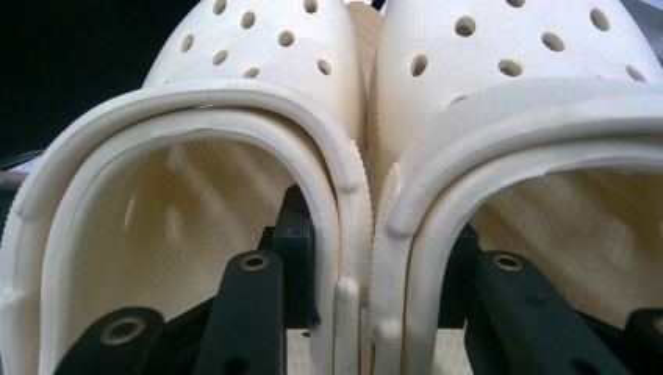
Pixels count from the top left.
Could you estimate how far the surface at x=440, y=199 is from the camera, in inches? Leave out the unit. 2.6
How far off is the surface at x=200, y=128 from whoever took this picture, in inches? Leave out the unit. 3.0
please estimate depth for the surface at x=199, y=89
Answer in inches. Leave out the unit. 2.8
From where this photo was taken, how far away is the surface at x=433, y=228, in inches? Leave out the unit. 2.6
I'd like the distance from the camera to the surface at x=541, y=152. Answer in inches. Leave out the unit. 2.4
